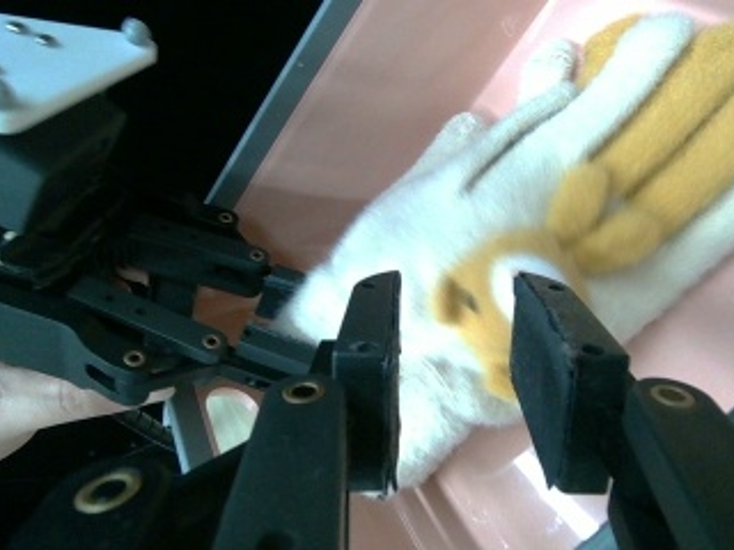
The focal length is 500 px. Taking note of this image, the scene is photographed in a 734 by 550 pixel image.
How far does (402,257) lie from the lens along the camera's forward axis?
16.7 centimetres

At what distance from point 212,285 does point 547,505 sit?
0.154 meters

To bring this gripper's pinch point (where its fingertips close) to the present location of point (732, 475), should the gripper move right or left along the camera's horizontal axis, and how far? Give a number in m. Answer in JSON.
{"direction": "right", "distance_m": 0.022}

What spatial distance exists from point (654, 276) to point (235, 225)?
158 millimetres

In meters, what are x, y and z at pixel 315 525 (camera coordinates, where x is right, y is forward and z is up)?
(-0.005, 0.049, -0.024)

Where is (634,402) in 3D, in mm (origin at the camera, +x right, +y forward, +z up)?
(37, 65, -17)

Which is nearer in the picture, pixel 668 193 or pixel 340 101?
pixel 668 193

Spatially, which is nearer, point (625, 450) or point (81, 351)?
point (625, 450)

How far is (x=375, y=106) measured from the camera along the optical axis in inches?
8.74

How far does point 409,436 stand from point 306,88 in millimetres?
143

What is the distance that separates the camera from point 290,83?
0.205 meters

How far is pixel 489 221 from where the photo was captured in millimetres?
160

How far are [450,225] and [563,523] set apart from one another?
0.112 metres

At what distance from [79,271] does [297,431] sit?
5.56 inches

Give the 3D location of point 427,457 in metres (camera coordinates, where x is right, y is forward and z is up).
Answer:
(0.022, 0.178, -0.066)

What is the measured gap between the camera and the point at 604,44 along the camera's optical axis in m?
0.178

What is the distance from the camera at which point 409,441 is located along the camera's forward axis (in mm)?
177

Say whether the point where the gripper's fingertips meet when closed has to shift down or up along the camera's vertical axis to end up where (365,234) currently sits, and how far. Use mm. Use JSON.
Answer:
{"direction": "up", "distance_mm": 21}

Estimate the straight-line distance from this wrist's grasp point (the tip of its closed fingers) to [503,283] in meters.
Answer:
0.031

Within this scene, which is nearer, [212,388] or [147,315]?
[147,315]

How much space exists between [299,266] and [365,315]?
0.576ft

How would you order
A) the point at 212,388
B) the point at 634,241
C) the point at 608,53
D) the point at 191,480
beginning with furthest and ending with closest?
the point at 212,388
the point at 608,53
the point at 634,241
the point at 191,480

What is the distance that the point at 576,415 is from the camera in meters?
0.073

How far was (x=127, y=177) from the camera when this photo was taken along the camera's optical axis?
0.202 m

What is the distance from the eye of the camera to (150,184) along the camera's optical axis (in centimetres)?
20.5

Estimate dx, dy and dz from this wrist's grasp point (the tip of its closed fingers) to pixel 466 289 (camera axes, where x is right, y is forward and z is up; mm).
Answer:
(13, 40, 2)

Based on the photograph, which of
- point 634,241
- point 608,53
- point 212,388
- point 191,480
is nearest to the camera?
point 191,480
